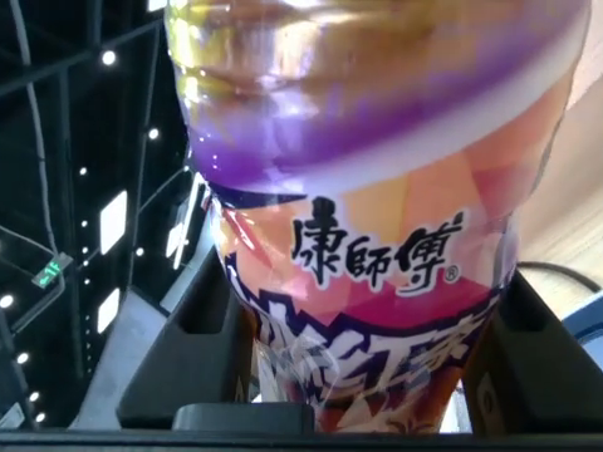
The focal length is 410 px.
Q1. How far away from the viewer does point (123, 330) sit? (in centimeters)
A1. Close to 80.3 cm.

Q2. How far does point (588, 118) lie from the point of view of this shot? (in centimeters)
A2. Roughly 34.5 cm from the viewpoint.

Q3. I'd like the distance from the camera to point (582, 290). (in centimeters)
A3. I'd estimate 25.8 cm.

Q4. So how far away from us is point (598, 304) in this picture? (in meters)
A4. Its depth is about 0.138 m.

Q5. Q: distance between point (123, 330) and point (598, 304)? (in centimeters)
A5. About 82.0 cm apart.

